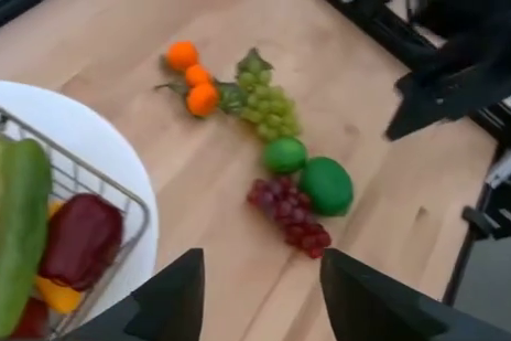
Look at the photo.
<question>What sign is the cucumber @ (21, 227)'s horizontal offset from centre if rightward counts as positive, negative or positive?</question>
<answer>Negative</answer>
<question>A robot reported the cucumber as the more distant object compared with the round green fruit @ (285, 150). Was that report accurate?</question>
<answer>No</answer>
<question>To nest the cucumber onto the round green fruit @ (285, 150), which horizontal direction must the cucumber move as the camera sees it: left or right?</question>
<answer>Right</answer>
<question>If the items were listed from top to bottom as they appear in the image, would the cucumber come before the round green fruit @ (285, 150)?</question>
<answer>No</answer>
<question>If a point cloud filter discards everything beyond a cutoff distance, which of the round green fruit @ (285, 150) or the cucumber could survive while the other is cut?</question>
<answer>The cucumber</answer>
